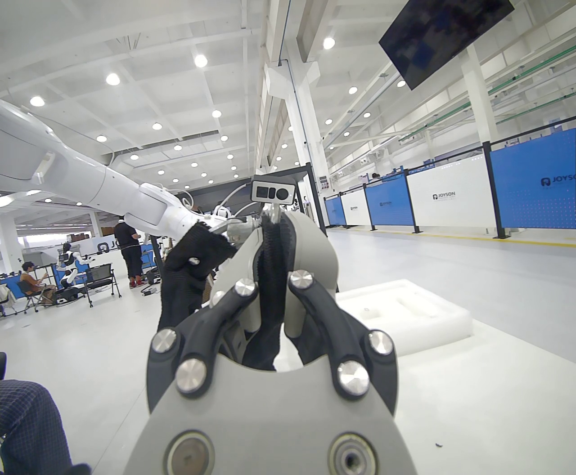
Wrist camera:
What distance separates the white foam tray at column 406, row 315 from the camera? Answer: 0.42 metres
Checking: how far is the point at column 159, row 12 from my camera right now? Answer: 2.62 metres
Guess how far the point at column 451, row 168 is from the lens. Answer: 2.88 metres
